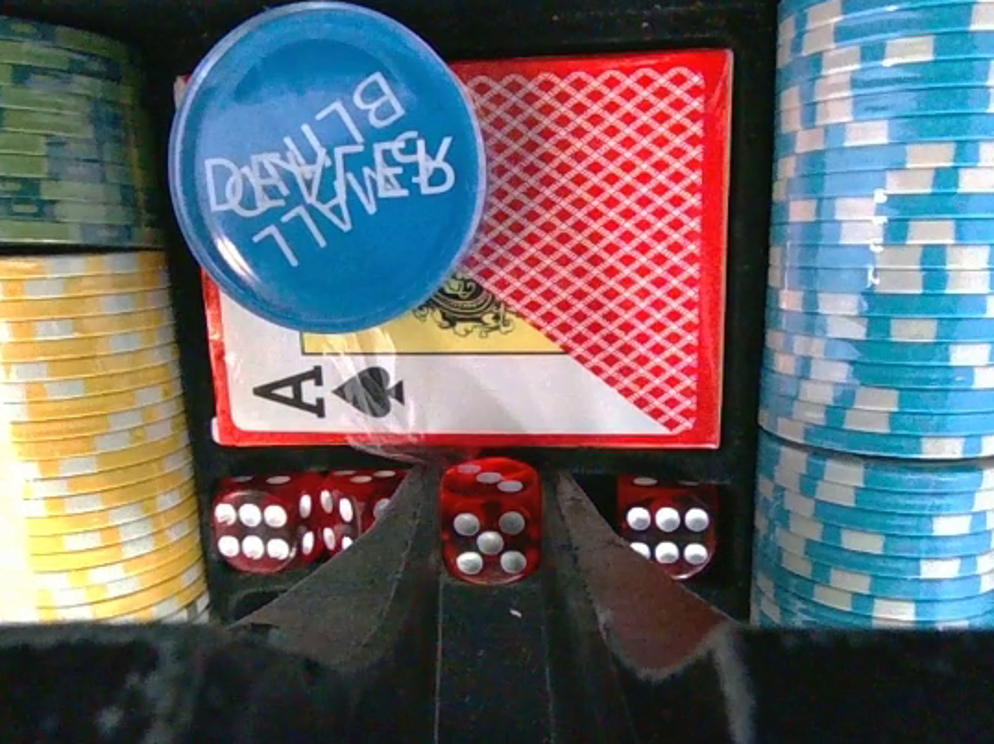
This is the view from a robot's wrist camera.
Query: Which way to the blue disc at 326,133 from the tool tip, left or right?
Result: Left!
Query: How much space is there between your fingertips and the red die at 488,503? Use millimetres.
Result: My estimate: 14 millimetres.
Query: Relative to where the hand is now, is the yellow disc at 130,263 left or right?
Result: left
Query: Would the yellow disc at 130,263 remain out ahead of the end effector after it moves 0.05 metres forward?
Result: No
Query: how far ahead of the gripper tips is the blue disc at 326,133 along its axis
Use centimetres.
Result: Still 2.8 centimetres.
